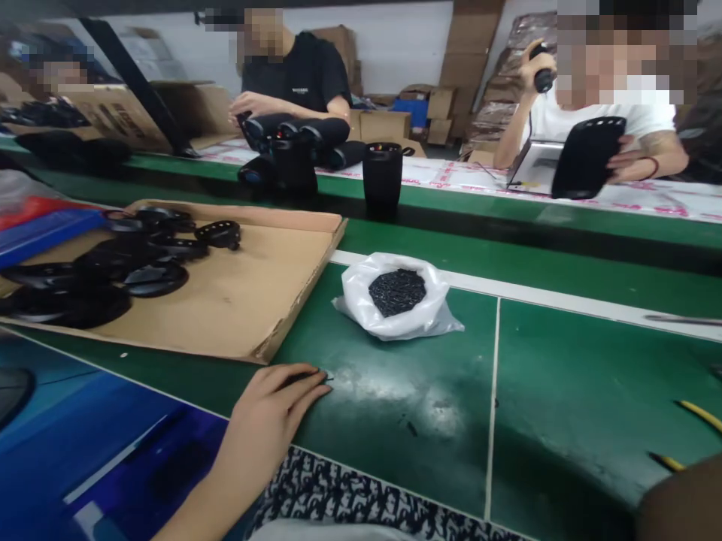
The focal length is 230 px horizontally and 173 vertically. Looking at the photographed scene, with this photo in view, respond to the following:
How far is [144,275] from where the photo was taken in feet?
1.321

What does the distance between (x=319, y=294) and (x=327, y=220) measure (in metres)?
0.179

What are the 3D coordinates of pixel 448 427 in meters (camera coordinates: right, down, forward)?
(0.091, 0.216, 0.238)

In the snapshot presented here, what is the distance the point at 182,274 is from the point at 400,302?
370 millimetres

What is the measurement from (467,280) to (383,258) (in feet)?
0.528

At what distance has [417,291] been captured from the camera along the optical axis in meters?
0.304

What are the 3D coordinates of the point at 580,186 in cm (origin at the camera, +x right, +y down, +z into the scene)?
(42.4, -21.6, 41.8)

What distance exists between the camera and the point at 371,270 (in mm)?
303

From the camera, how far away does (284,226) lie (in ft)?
1.505

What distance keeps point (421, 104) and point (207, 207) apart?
3357 mm

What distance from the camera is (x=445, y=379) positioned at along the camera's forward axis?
0.274 m

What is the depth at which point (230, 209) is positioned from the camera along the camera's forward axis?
49.1 cm

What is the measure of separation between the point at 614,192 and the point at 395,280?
0.805 meters

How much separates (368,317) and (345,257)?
22.0 cm

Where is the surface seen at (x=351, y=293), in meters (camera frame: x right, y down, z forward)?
(-0.010, 0.036, 0.277)

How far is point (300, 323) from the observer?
1.129 feet

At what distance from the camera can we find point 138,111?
2.719 ft

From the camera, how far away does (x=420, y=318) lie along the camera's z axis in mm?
253
